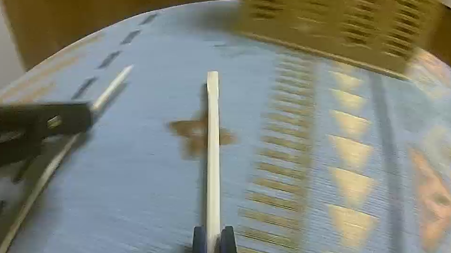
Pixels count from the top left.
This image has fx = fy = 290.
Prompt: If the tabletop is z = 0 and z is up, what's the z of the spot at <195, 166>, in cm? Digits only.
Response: 0.0

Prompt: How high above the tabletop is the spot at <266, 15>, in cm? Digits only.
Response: 2.6

